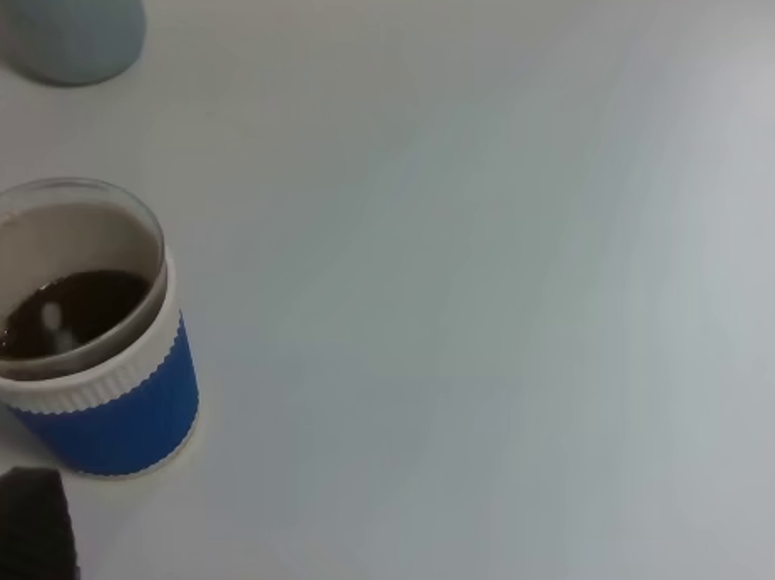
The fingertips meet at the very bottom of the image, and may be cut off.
- Quick check: fingertips to the dark brown beverage at pixel (69,311), along the approach axis, how far? Roughly is fine.
- Around 214 mm to go.
- is the gripper right of the dark brown beverage at pixel (69,311)
- yes
